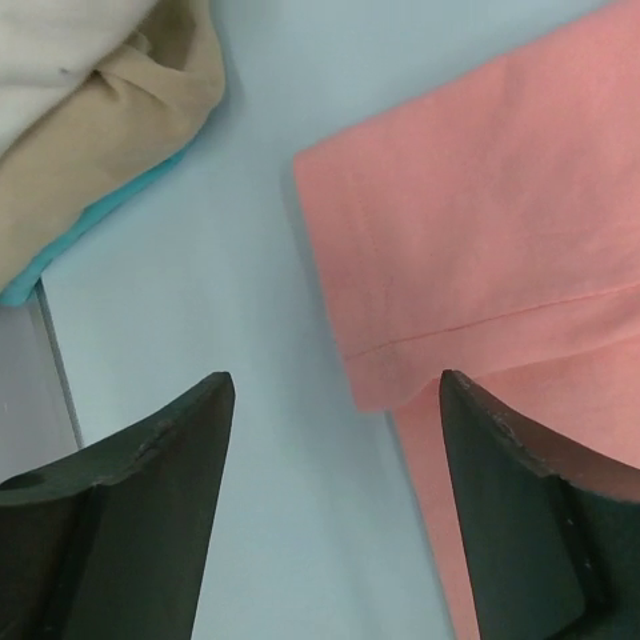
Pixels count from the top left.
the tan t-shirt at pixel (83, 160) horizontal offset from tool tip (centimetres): left by 9
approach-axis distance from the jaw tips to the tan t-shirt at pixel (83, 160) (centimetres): 9
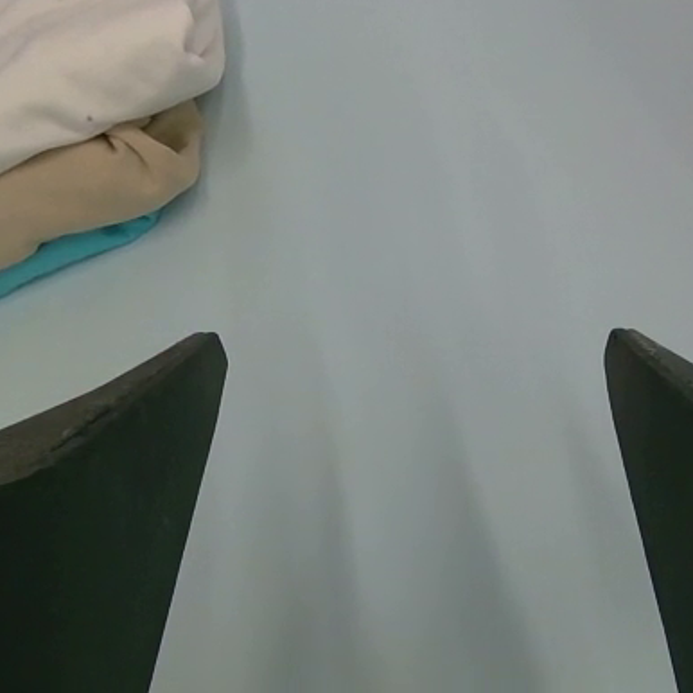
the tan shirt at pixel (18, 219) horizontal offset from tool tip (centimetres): left by 19
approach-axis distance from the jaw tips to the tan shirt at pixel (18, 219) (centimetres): 15
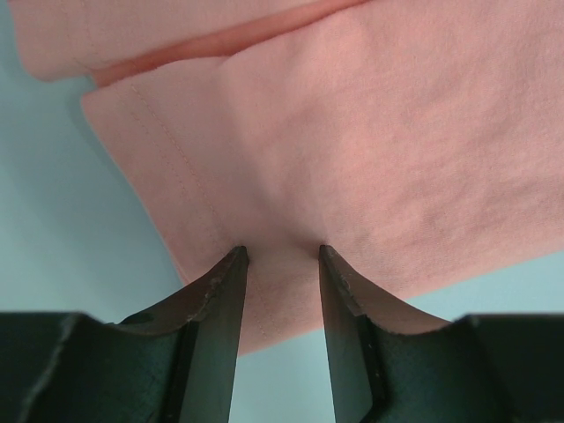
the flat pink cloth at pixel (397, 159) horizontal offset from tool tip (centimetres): right by 5
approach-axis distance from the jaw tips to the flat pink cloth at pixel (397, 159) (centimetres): 2
